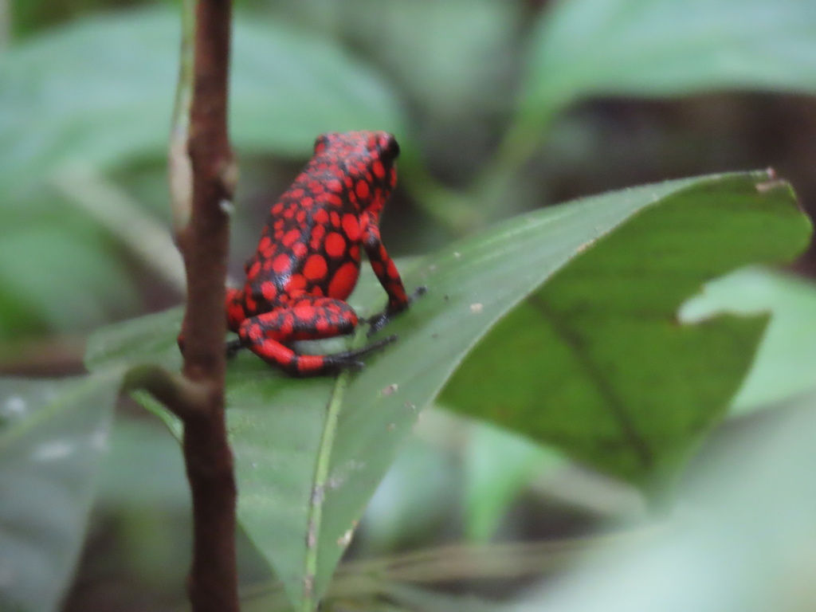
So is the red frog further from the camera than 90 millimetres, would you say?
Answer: Yes
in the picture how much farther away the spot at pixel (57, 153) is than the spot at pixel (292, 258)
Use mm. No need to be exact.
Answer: 46 millimetres
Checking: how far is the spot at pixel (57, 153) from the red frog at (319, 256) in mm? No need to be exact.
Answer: 69 millimetres
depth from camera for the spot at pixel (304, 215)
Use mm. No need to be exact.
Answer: 169 millimetres
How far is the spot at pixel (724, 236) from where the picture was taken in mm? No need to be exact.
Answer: 133 millimetres
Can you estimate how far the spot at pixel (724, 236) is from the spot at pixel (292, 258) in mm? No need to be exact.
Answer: 58 millimetres
